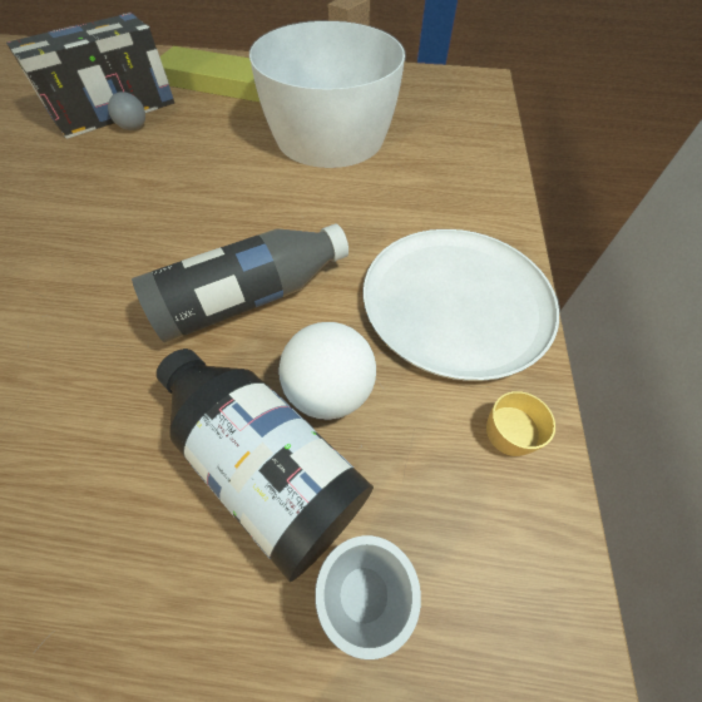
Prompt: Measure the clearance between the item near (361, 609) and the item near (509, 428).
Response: 4.1 inches.

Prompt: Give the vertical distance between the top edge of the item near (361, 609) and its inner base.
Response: 1.9 inches.

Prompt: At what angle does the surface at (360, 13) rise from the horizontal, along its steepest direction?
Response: 90°.

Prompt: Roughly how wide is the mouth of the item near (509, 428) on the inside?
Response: 1.5 inches.

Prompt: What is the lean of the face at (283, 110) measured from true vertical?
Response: 6°.

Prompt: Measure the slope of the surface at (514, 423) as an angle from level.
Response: 0°.

